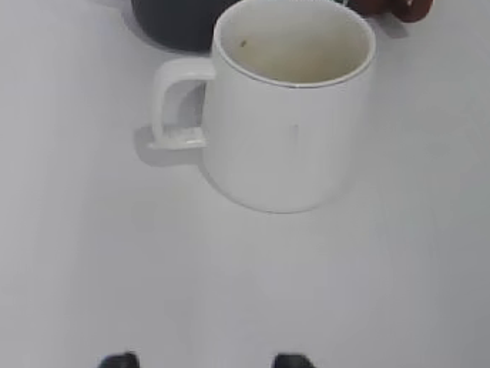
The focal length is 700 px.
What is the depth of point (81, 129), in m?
0.430
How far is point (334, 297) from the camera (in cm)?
34.8
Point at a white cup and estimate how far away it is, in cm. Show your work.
Pixel: (289, 99)
Edge pixels: (167, 63), (360, 127)
Apparent span = sqrt((360 - 167)**2 + (127 - 63)**2) = 203 px
True span ~ 10.5 cm
Depth = focal length * true span / apparent span = 700 * 10.5 / 203 = 36.2 cm
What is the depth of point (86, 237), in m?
0.372
